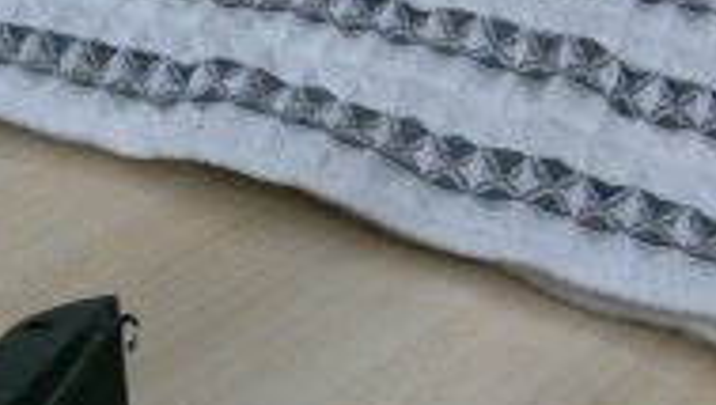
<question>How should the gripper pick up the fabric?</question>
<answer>Pinch it gently by its loose edge and lift slowly so it doesn't snag.</answer>
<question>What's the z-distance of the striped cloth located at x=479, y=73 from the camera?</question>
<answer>19cm</answer>
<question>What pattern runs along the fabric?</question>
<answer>Dark grey stripes with diamond-like shapes</answer>
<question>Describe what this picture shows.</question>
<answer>A white textured cloth with grey patterned stripes lies on a pale wood-grain surface, with a dark gripper part at the lower left.</answer>
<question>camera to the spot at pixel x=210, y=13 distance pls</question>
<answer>20cm</answer>
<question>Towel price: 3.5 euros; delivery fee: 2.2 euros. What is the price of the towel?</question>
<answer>The towel costs 3.5 euros.</answer>
